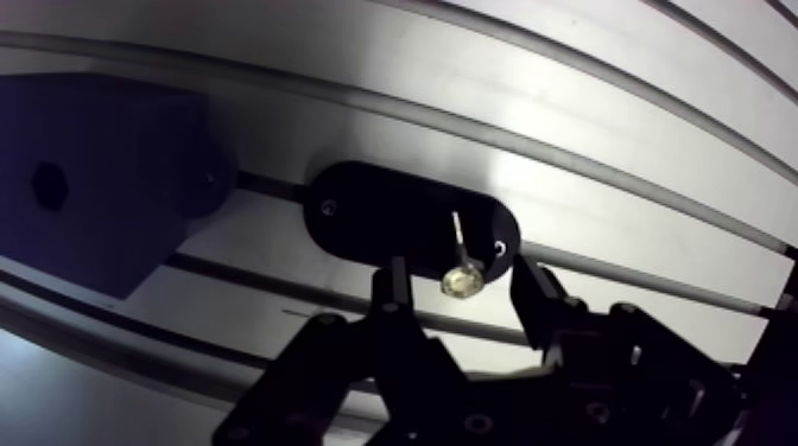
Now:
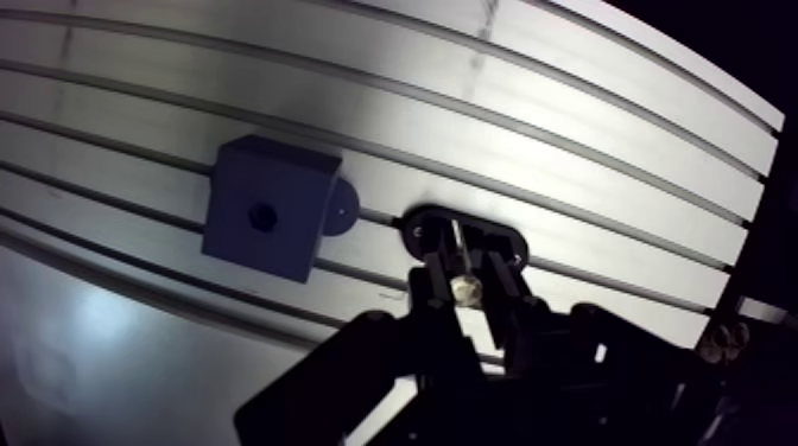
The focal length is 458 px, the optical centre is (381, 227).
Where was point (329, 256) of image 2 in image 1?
[199, 252]
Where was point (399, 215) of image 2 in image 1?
[299, 181]
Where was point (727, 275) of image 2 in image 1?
[791, 262]
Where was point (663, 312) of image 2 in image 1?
[712, 317]
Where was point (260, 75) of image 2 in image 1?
out of view
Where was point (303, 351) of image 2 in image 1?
[185, 393]
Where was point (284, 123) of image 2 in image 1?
[130, 52]
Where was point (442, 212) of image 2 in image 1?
[368, 174]
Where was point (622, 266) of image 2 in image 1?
[663, 254]
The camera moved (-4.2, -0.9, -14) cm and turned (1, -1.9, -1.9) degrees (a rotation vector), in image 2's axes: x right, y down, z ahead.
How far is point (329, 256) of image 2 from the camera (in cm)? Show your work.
In image 1: (199, 252)
Lens distortion: too large to triangulate
Depth by eye ≈ 36.2 cm
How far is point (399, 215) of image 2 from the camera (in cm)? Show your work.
In image 1: (299, 181)
Lens distortion: small
Corrected for the turn = (299, 181) rotated by (-1, 1.9, 1.9) degrees = (316, 187)
Disparity in x = 316 − 399 = -83 px
Pixels from centre = 316 − 381 = -65 px
Depth = (focal length × move right − pixels from centre × move ahead) / disparity = (458 × (-4.2) − (-65) × (-14)) / (-83) = (-1923.6 − 910) / (-83) = -2833.6 / (-83) = 34.1 cm
